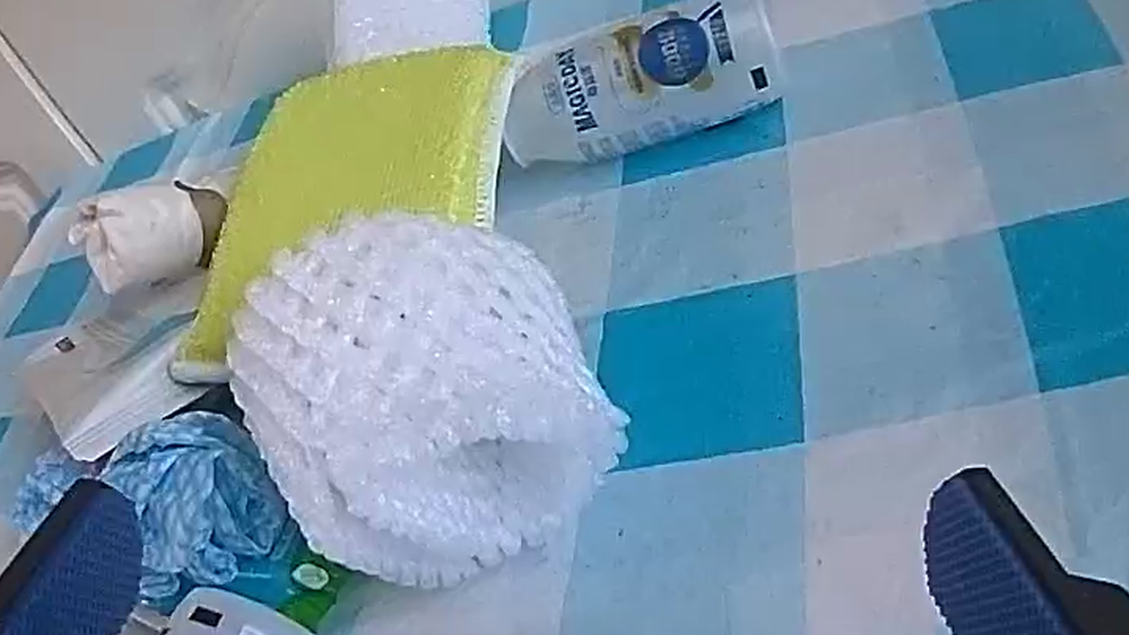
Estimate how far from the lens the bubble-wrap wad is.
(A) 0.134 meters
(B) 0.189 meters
B
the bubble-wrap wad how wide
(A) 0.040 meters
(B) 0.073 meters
B
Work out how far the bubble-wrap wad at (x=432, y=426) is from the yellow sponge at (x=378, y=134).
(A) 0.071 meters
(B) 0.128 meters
B
